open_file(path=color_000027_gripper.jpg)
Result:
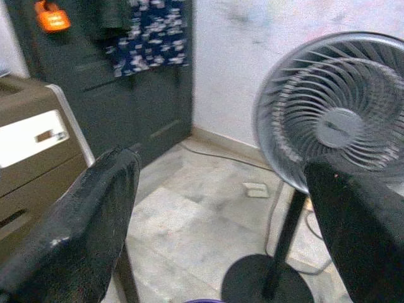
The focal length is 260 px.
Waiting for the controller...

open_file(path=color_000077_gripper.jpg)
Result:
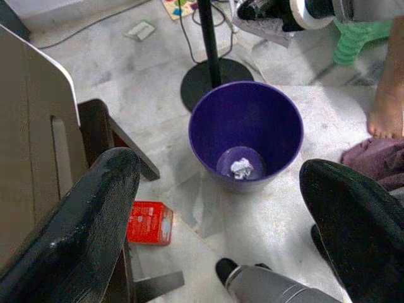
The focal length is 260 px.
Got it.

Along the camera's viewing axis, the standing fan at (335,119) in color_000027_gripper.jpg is 0.38m out.
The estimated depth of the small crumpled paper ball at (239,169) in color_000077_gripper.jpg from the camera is 0.80m.
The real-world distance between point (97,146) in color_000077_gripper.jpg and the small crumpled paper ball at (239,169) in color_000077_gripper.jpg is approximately 0.46m.
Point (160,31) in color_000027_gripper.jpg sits 1.06m from the camera.
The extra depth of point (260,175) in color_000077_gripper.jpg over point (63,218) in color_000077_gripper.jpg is 0.75m.
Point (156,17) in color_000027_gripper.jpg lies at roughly 1.02m from the camera.
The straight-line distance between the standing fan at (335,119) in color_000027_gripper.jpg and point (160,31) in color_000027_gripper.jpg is 0.89m.
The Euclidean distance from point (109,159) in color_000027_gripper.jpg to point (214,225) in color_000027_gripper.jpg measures 1.02m.
